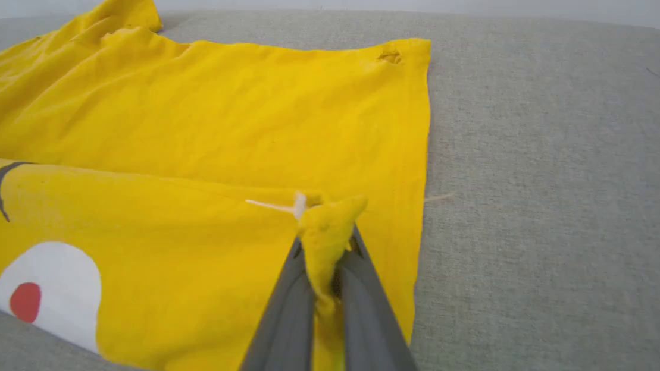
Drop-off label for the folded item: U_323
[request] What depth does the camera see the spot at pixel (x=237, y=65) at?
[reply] 24.5 cm
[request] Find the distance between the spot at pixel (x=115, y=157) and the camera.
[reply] 20.2 cm
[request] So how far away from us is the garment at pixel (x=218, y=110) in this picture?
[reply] 21.9 cm
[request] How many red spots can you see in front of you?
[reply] There is one red spot.
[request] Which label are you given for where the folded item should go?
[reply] The folded item should go to U_323.
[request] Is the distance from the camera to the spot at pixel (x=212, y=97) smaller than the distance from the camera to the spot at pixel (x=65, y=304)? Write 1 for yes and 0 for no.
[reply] 0
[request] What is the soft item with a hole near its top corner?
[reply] It is a yellow piece of fabric that looks like a garment.
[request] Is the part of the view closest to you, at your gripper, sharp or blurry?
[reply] It looks blurry, especially toward the bottom of the view.
